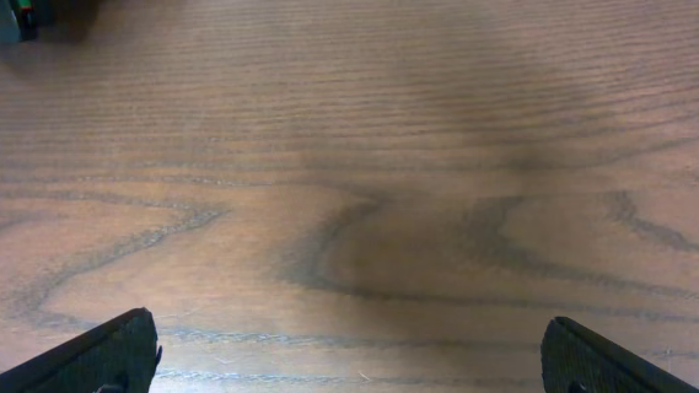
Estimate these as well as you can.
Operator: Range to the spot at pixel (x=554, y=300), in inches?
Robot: 7.7 in
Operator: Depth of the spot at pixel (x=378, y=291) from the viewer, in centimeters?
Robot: 19.6 cm
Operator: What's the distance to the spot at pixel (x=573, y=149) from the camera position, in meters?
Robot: 0.220 m
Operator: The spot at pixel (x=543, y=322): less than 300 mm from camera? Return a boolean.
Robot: true
